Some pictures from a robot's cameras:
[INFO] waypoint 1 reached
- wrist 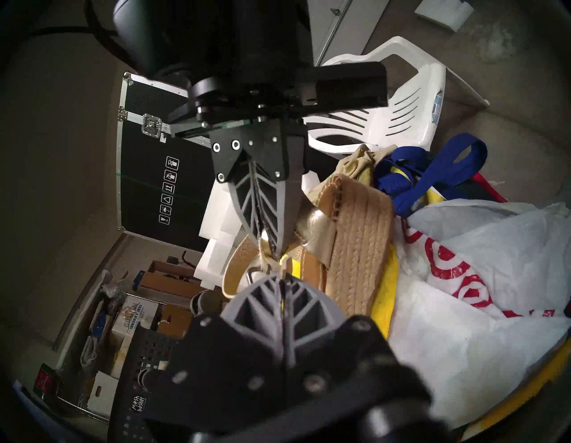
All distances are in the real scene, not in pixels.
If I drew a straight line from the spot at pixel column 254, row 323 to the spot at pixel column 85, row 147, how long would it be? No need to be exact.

Around 352 cm

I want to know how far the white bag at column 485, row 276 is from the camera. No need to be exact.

Around 12 cm

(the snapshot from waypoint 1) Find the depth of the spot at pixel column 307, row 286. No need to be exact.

Around 11 cm

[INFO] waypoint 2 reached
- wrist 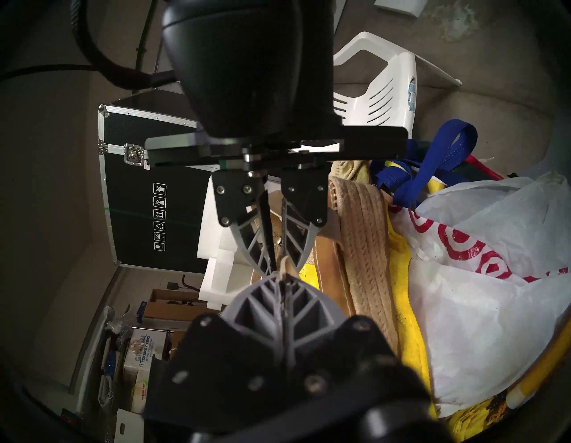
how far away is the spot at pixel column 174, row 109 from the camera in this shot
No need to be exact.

Around 105 cm

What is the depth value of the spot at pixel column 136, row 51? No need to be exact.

Around 208 cm

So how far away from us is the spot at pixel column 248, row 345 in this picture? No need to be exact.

Around 7 cm

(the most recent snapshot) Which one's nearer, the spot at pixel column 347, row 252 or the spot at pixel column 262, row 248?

The spot at pixel column 262, row 248

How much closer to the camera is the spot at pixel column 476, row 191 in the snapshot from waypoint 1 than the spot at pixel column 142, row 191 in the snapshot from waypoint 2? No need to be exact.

88 cm

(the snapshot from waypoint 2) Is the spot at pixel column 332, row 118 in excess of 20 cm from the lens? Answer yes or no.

No

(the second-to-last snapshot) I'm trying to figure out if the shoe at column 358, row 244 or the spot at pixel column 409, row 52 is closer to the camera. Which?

The shoe at column 358, row 244

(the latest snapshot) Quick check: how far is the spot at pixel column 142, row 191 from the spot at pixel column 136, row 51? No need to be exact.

Around 231 cm

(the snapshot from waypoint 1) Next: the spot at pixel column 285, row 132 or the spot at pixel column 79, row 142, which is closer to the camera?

The spot at pixel column 285, row 132

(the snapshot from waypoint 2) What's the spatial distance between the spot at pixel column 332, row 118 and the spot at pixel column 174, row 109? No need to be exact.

Around 124 cm

